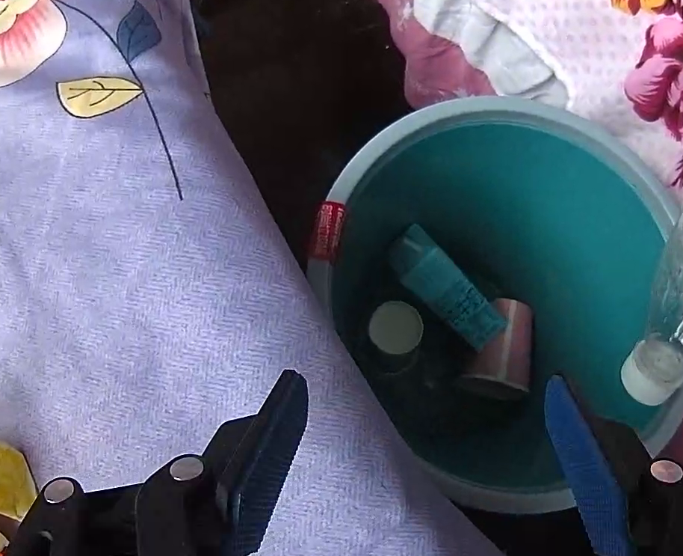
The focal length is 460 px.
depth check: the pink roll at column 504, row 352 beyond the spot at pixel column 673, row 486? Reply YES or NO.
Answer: YES
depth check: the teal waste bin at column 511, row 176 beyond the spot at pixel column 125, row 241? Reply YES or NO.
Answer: YES
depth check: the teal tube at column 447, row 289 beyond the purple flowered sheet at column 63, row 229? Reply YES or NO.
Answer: YES
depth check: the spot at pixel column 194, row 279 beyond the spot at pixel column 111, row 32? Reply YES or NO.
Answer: NO
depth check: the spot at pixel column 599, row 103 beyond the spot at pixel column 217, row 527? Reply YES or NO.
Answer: YES
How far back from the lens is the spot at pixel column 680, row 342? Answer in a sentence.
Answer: The spot at pixel column 680, row 342 is at a depth of 153 mm.
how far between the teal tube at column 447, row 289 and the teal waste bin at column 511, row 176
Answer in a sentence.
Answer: A string stretched from the teal tube at column 447, row 289 to the teal waste bin at column 511, row 176 would measure 95 mm.
